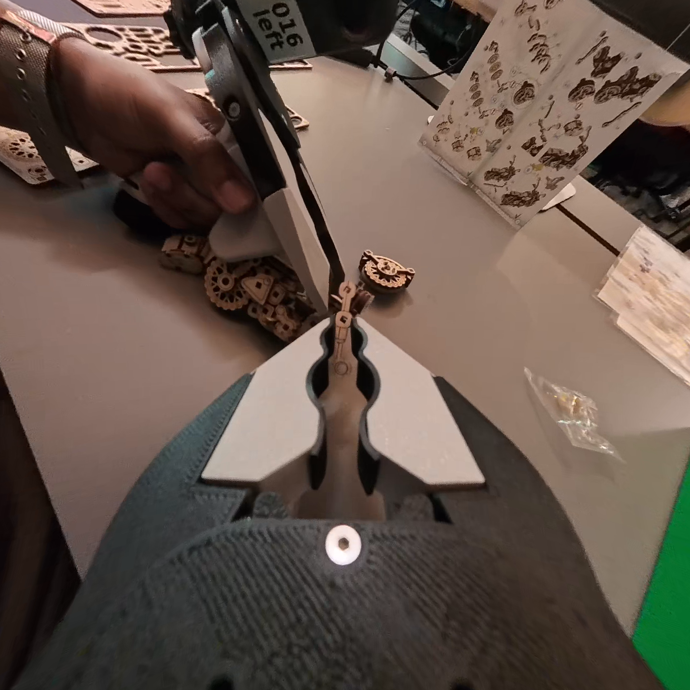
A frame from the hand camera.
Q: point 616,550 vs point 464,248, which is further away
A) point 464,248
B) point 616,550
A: A
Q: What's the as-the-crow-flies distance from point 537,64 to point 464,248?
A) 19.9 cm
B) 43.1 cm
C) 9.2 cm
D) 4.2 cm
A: A
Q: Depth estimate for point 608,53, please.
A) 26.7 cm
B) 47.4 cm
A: A
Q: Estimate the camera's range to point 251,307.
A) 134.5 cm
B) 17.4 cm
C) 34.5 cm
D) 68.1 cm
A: B
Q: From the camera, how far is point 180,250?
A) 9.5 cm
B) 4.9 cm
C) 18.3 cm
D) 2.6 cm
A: C
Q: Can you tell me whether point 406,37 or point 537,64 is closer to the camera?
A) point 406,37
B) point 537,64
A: B
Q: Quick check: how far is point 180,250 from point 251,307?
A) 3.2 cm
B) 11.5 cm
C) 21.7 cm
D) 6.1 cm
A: D
